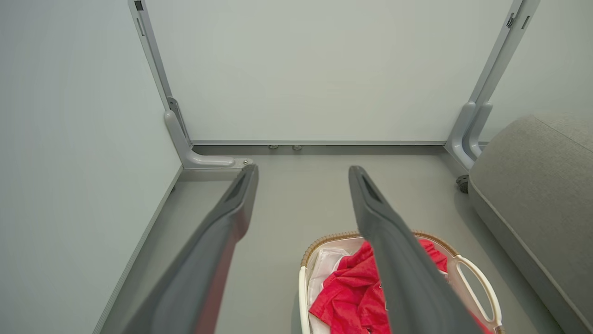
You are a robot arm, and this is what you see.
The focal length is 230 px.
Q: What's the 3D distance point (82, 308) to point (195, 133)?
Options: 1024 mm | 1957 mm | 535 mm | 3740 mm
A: 535 mm
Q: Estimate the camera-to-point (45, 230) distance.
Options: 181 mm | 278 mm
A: 278 mm
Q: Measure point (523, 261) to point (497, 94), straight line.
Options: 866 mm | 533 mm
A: 533 mm
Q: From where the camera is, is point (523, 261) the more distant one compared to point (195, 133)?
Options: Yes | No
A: No
